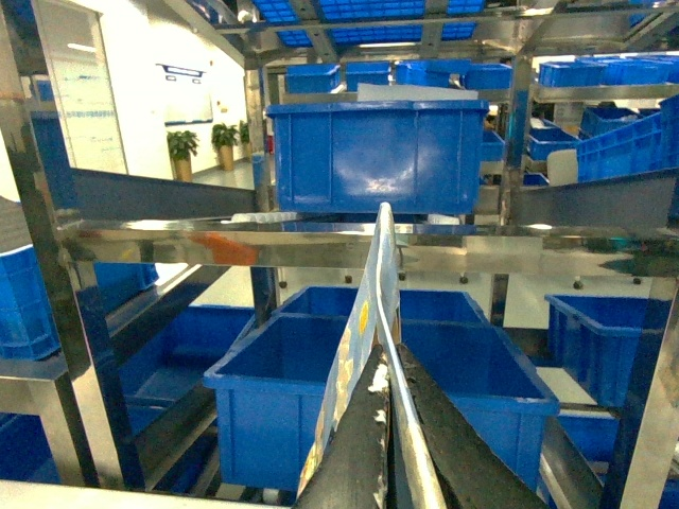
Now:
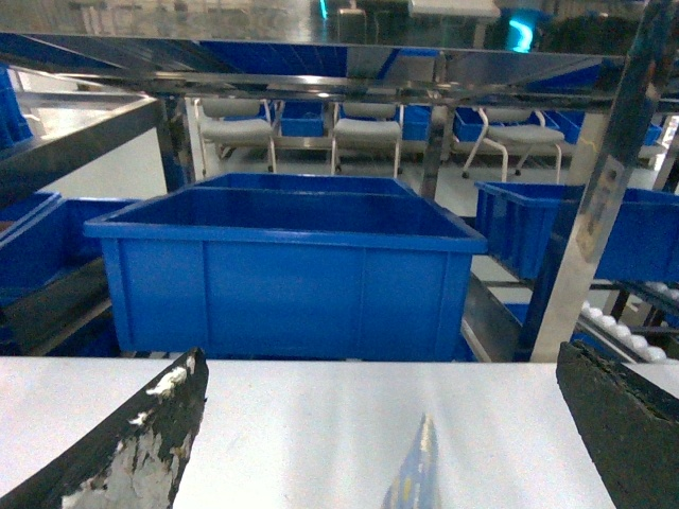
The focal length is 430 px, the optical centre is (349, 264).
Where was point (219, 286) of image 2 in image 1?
[310, 433]
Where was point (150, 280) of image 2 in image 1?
[252, 425]
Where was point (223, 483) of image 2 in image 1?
out of view
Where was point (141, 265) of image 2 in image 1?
[246, 412]
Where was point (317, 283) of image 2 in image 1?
hidden
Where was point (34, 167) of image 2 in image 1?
[161, 311]
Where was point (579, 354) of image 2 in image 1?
on the gripper
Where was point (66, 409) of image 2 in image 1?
out of view
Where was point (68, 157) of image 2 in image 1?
[185, 296]
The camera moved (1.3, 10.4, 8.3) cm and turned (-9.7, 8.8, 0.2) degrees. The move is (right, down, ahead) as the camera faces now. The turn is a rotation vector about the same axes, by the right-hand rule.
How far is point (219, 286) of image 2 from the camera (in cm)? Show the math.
Match in image 1: (310, 433)
Lens distortion: small
With the camera's turn undone = (310, 433) rotated by (9.7, -8.8, -0.2) degrees = (246, 357)
Parallax in y = 357 − 286 = 71 px
Pixels from centre = 357 − 264 = 93 px
Depth = (focal length × move down − pixels from centre × move ahead) ÷ parallax = (430 × 10.4 − 93 × 8.3) ÷ 71 = (4472 − 771.9) ÷ 71 = 3700.1 ÷ 71 = 52.1 cm
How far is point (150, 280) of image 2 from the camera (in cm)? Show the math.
Match in image 1: (252, 425)
Lens distortion: small
With the camera's turn undone = (252, 425) rotated by (9.7, -8.8, -0.2) degrees = (186, 352)
Parallax in y = 352 − 280 = 72 px
Pixels from centre = 352 − 264 = 88 px
Depth = (focal length × move down − pixels from centre × move ahead) ÷ parallax = (430 × 10.4 − 88 × 8.3) ÷ 72 = (4472 − 730.4) ÷ 72 = 3741.6 ÷ 72 = 52.0 cm
